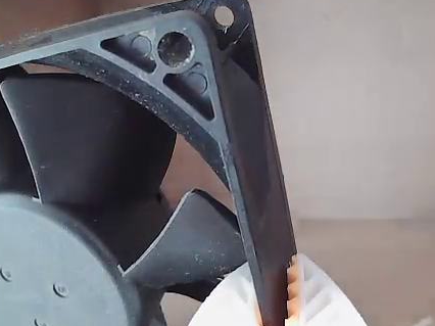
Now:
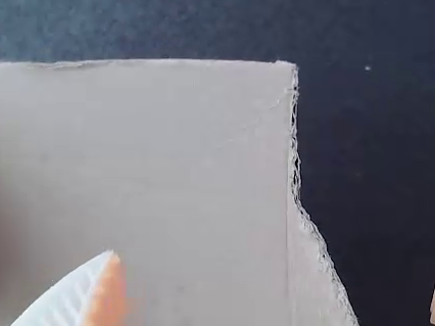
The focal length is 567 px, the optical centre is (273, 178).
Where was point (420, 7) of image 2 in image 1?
out of view
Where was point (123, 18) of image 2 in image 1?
out of view
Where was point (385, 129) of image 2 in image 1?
out of view
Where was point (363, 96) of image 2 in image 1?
out of view
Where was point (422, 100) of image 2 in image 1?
out of view
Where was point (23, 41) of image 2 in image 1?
out of view
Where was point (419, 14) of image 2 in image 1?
out of view
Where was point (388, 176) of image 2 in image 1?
out of view
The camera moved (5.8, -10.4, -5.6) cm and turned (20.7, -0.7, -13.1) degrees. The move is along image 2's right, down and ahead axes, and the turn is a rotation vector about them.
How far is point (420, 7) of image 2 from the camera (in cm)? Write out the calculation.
Same point in image 1: out of view, so can't triangulate
Estimated depth: about 27.4 cm
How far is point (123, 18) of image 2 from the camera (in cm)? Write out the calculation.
Same point in image 1: out of view, so can't triangulate
Estimated depth: about 32.7 cm
